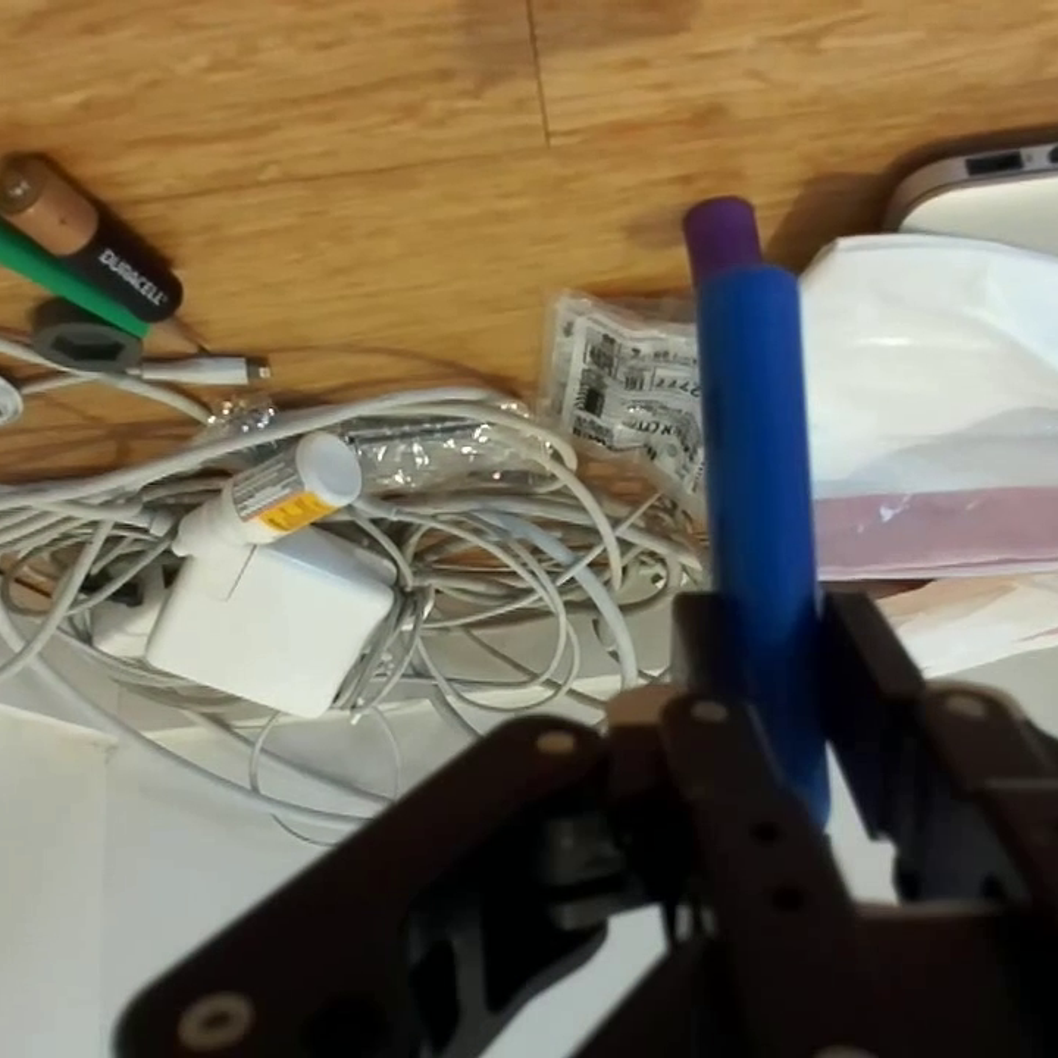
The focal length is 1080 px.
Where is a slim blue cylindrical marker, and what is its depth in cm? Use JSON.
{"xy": [758, 504], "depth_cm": 16.4}
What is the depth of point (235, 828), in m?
0.517
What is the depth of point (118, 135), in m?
0.221
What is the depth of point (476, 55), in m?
0.210
